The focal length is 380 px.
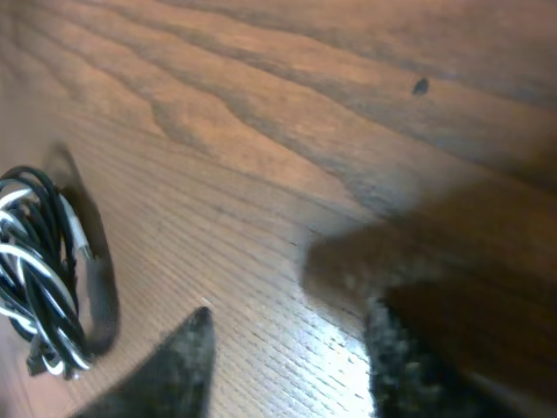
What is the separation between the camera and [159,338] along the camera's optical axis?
0.164 metres

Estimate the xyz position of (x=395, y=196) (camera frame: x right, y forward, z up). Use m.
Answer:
(0.028, 0.090, 0.003)

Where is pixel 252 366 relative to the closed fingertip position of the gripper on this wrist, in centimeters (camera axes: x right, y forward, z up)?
(-1.0, 3.3, -1.9)

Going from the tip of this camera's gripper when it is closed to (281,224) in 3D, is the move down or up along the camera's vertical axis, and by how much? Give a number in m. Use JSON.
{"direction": "up", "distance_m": 0.030}

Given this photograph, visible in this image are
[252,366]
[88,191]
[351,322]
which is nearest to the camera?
[351,322]

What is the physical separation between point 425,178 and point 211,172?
0.243 ft

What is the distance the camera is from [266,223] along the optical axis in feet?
0.387

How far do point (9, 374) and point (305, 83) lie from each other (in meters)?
0.369

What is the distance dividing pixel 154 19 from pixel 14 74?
170mm

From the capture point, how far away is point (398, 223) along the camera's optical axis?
0.090m

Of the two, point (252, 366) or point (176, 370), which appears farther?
point (252, 366)

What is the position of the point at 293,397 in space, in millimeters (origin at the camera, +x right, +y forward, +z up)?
(5, 117, -59)

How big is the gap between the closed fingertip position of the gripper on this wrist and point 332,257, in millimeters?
26

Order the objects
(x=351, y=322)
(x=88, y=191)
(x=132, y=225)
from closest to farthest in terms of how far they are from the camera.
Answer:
(x=351, y=322), (x=132, y=225), (x=88, y=191)

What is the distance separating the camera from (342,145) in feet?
0.322

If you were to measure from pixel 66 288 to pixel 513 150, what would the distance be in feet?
0.625

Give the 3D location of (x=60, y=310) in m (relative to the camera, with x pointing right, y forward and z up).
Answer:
(-0.103, 0.179, -0.048)

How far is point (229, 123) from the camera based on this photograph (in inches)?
4.91

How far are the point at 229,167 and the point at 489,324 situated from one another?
0.087 meters

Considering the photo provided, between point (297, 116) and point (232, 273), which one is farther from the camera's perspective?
point (232, 273)

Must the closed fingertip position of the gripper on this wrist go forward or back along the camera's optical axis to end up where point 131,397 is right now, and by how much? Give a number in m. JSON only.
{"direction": "back", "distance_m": 0.035}

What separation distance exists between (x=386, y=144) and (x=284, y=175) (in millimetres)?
33

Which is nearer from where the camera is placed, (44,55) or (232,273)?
(232,273)

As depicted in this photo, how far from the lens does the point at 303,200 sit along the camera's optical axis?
108 millimetres

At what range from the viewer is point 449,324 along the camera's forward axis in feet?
0.277

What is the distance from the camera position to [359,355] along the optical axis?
10.0 cm

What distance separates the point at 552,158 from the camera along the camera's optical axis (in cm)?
6.9
